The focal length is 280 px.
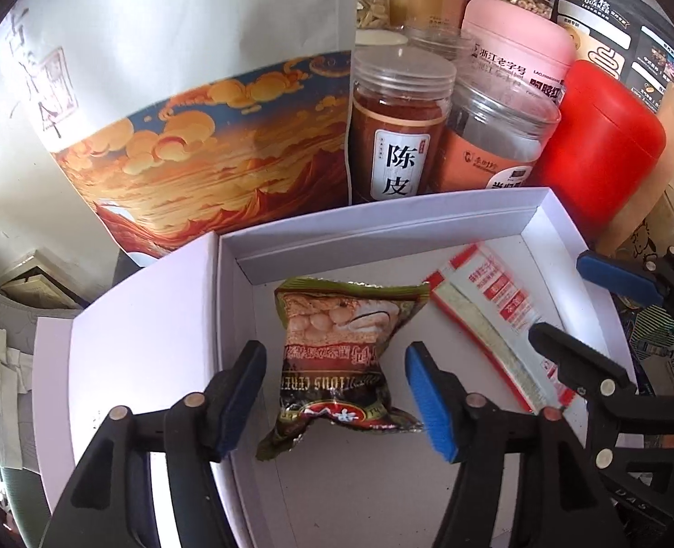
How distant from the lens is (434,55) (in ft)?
0.407

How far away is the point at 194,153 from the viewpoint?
4.01 inches

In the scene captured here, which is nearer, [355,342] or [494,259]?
[355,342]

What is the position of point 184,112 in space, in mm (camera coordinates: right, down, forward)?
(-61, -64, 85)

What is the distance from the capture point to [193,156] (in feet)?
0.338

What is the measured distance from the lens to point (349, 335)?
11.4 cm

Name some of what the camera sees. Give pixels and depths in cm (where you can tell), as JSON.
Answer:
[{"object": "red canister", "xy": [598, 144]}, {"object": "shallow white box", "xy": [377, 232], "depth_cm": 16.0}, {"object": "green-and-brown snack packet", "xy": [340, 348], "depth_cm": 11.1}, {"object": "pink canister", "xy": [521, 36]}, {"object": "long red-and-white sachet", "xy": [489, 321], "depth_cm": 15.5}]

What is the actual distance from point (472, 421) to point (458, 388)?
0.016 meters

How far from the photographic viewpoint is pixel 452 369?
0.501 feet

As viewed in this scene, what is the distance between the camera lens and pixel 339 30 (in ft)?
0.270

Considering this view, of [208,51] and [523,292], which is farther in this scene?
[523,292]

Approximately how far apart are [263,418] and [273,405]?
0.011 m

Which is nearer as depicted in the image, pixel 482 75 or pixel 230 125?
pixel 230 125

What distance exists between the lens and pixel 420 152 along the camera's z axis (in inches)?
5.89

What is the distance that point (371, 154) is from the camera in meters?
0.157

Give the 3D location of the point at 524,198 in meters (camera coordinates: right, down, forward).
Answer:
(0.131, -0.052, 0.156)

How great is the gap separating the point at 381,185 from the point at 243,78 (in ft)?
0.376

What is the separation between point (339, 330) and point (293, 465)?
0.089 m
